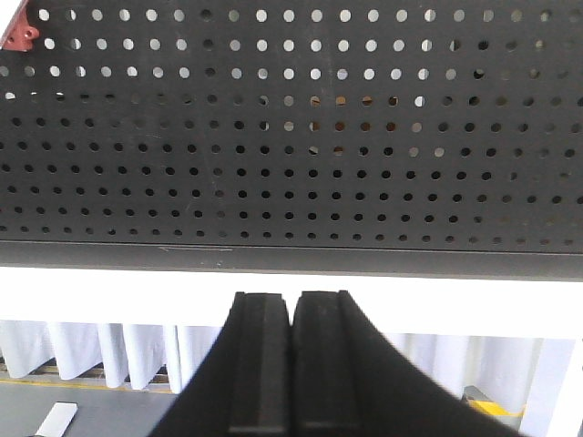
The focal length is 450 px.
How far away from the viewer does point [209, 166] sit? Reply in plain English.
Close to 30.6 centimetres.
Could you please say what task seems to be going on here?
Robot gripper approaching a perforated panel
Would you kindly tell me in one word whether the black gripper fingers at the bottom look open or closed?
Closed
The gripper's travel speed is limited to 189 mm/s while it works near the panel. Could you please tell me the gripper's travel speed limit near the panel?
The travel speed limit near the panel is 189 mm/s.
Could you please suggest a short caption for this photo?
Dark perforated panel above a white ledge
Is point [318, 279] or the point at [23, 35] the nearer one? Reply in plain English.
Going with the point at [23, 35].
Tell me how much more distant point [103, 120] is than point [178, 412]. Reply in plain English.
Estimated 22.5 centimetres.
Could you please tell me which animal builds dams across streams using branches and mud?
The beaver
